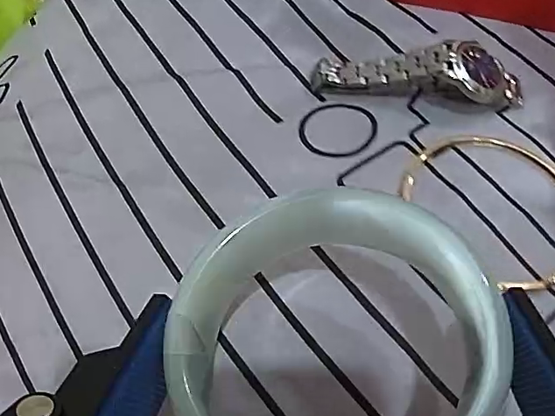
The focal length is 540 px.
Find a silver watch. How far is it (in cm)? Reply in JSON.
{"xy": [456, 68], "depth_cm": 17.8}
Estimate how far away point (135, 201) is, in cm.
16.1
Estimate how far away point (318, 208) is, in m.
0.11
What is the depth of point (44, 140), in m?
0.17
